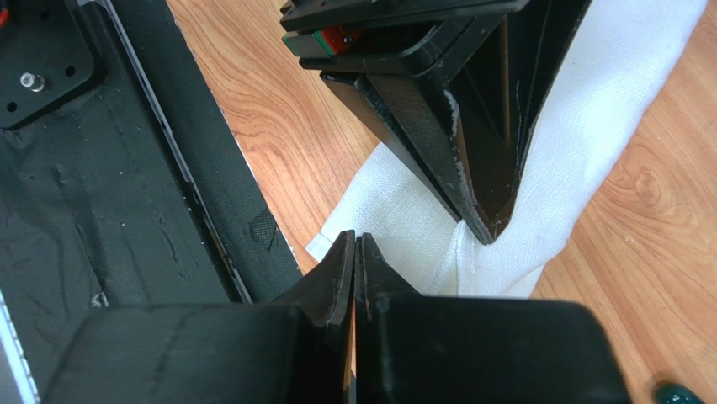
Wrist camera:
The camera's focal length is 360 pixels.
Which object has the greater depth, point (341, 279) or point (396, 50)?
point (341, 279)
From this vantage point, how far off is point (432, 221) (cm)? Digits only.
16.7
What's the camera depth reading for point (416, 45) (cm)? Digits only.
6.8
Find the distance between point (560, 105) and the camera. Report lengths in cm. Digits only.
16.4
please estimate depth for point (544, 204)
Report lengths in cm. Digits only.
15.5
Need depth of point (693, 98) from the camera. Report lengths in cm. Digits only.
17.0
